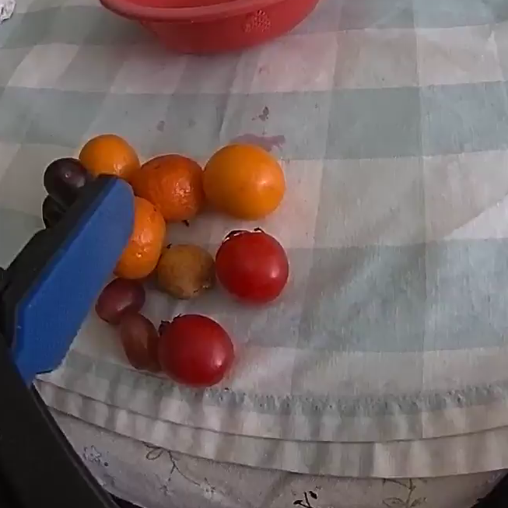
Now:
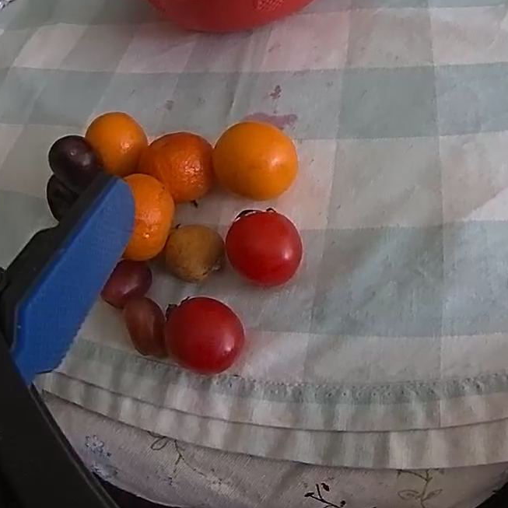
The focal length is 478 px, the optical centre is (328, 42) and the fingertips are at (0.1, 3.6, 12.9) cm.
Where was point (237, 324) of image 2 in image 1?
[227, 340]
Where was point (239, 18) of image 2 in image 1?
[228, 40]
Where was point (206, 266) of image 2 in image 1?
[197, 284]
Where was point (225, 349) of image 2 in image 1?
[216, 364]
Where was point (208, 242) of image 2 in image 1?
[199, 261]
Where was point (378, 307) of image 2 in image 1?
[363, 324]
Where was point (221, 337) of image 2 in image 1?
[212, 352]
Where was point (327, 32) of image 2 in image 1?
[316, 53]
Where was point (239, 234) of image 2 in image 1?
[229, 254]
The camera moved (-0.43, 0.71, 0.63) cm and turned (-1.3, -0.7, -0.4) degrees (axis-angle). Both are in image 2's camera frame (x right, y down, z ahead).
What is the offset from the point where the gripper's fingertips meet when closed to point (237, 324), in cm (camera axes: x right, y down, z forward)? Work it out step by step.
Match in image 1: (227, 340)
Lens distortion: too large to triangulate
Depth by eye ≈ 15.8 cm
Right of the camera ≈ -3.5 cm
Down from the camera ≈ 10.8 cm
From the fingertips = (right, down, depth) − fingertips = (-3.5, 10.8, 15.8) − (0.1, 3.6, 12.9) = (-3.6, 7.2, 2.9) cm
Between the fingers? no
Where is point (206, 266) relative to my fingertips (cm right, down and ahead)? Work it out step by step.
Match in image 1: (197, 284)
Lens distortion: too large to triangulate
Depth by eye ≈ 18.4 cm
Right of the camera ≈ -5.2 cm
Down from the camera ≈ 9.6 cm
From the fingertips = (right, down, depth) − fingertips = (-5.2, 9.6, 18.4) − (0.1, 3.6, 12.9) = (-5.3, 6.0, 5.5) cm
Between the fingers? no
